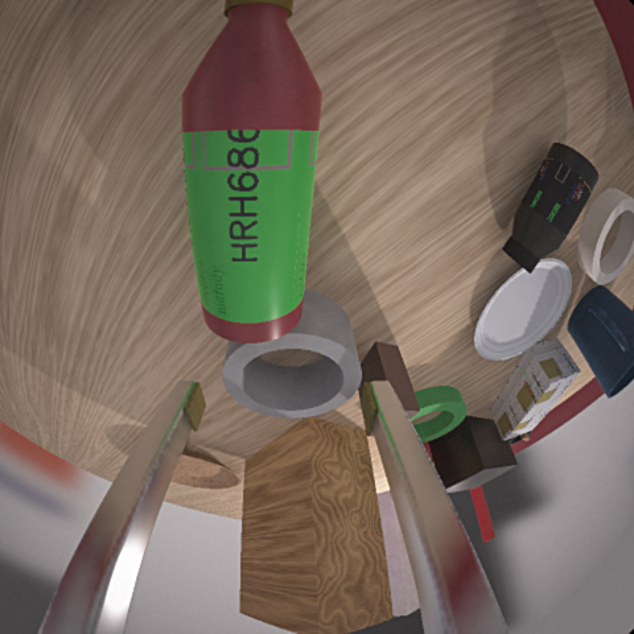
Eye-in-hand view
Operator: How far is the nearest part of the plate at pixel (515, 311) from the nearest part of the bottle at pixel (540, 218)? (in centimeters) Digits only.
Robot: 1.2
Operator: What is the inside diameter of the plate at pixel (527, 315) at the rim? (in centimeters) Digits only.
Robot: 12.5
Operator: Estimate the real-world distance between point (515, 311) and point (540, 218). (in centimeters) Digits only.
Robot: 12.4
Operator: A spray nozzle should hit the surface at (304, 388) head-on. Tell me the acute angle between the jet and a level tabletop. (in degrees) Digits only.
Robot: 0
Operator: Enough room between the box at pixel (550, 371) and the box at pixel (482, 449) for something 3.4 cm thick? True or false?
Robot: false
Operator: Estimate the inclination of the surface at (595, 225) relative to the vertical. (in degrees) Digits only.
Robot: 1
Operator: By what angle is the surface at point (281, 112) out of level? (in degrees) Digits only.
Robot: 29
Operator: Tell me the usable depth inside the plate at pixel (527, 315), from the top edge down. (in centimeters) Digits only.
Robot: 0.9
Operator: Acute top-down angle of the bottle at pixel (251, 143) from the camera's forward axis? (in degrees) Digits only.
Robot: 11
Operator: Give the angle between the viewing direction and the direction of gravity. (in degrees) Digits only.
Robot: 40
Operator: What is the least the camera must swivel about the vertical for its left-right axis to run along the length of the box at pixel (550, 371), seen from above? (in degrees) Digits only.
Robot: 84
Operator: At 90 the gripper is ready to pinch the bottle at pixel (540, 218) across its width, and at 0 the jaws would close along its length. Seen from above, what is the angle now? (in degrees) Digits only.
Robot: 69
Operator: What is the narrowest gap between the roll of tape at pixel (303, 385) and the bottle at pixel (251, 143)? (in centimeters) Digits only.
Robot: 0.5
